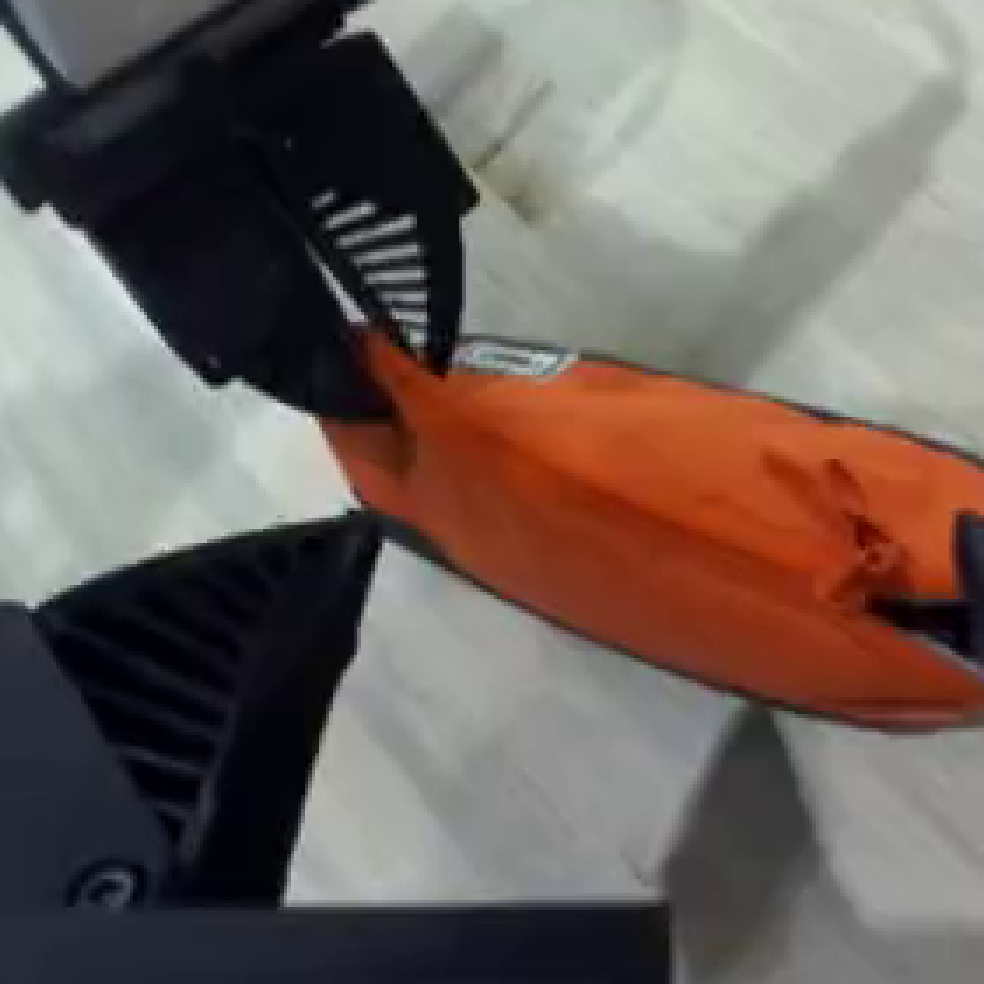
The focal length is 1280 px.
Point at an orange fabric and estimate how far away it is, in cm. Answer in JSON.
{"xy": [698, 520], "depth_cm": 32.7}
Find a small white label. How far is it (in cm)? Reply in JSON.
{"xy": [488, 355], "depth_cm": 40.3}
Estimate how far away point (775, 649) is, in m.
0.335
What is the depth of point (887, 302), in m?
0.426
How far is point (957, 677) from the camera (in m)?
0.315
